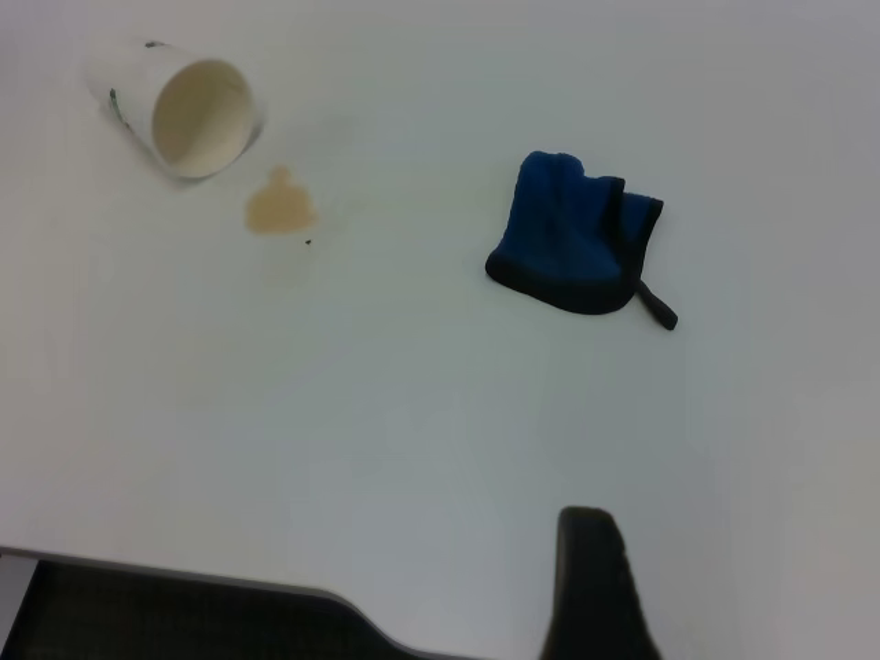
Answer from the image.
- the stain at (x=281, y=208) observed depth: 62.0 cm
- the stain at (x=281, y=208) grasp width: 5.1 cm
